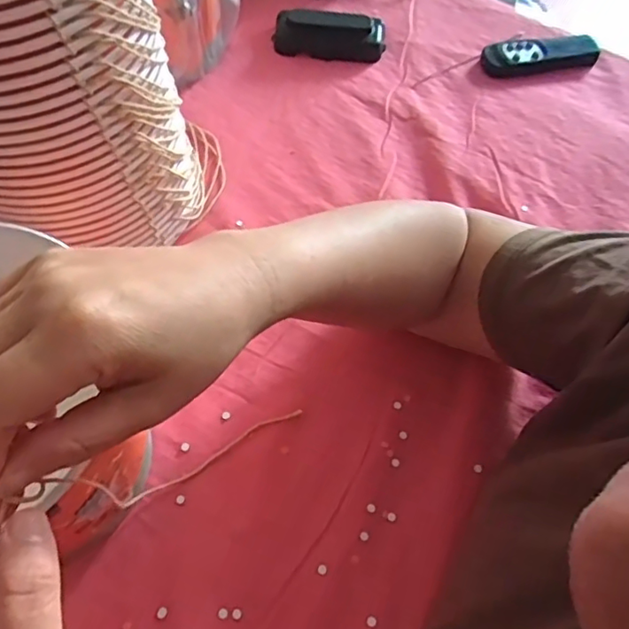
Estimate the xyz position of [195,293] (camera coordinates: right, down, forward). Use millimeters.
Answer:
(-44, -8, 214)

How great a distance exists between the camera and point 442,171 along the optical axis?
19.74 inches

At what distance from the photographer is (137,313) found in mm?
194

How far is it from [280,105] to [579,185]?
27.7 cm

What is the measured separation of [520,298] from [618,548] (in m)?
0.247

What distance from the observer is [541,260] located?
0.326m

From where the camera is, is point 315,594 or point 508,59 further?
point 508,59

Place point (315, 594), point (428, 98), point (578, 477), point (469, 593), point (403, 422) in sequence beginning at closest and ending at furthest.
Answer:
point (578, 477) < point (469, 593) < point (315, 594) < point (403, 422) < point (428, 98)

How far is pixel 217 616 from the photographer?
0.331 meters

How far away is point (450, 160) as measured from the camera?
506 mm

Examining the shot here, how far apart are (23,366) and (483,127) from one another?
0.465m

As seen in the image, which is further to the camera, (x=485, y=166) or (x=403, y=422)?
(x=485, y=166)

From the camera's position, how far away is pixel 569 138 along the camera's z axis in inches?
20.71

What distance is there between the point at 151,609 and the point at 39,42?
30.5cm

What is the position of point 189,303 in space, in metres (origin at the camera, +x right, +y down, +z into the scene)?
(-0.045, -0.004, 0.208)

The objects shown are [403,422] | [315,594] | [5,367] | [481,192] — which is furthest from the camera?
[481,192]

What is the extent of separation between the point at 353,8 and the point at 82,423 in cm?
58.6

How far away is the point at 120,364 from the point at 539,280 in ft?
0.748

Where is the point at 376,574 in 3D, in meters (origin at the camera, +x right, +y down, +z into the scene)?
(0.036, 0.152, 0.342)

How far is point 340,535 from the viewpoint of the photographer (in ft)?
1.160

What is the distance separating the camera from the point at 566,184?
0.498m

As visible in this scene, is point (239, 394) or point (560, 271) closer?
point (560, 271)

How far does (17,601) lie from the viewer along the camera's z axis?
181mm
